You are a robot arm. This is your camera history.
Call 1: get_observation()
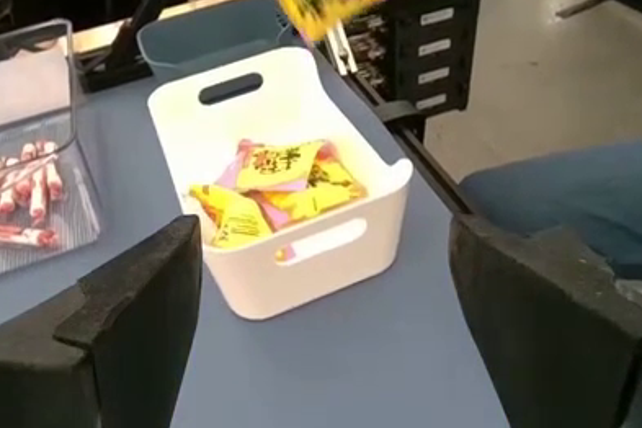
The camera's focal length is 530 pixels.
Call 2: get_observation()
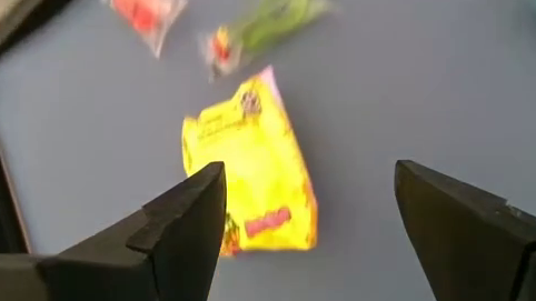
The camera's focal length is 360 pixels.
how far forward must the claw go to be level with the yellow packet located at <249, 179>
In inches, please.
roughly 1.6 inches
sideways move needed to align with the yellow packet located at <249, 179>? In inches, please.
left: 0.8 inches
